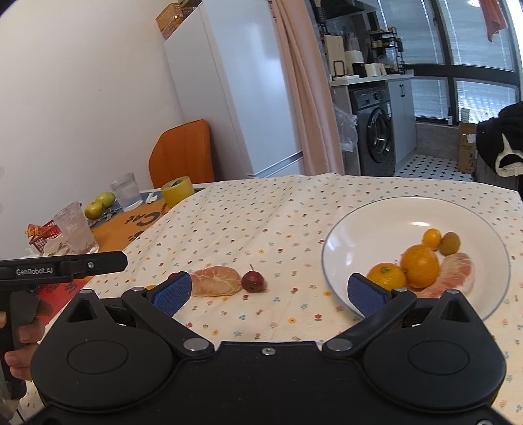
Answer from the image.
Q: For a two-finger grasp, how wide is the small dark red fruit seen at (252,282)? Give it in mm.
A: 27 millimeters
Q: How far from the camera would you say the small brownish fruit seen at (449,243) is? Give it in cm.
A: 21.4 centimeters
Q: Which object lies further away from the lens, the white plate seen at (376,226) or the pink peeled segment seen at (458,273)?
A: the white plate
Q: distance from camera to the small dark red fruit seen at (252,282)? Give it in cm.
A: 26.0 centimeters
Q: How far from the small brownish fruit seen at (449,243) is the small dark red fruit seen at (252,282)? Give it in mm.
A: 226 millimeters
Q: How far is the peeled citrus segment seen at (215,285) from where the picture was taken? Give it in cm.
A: 27.7 centimeters
